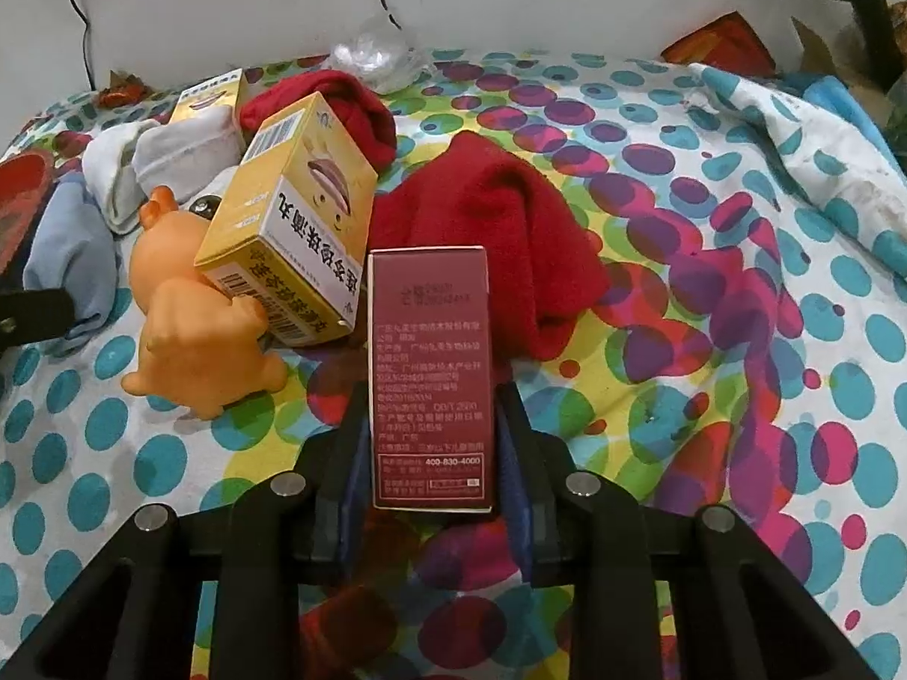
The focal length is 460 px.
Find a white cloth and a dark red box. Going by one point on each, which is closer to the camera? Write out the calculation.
White cloth: pixel (179, 155), depth ≈ 19.7 cm
Dark red box: pixel (429, 296), depth ≈ 10.0 cm
Compare the depths: 10.0 < 19.7
Closer: dark red box
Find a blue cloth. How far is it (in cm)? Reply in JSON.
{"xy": [71, 256], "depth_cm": 16.2}
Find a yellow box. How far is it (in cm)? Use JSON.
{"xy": [230, 87], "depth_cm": 27.0}
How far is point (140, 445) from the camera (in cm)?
13.8
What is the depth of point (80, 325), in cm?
17.2
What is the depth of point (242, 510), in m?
0.068
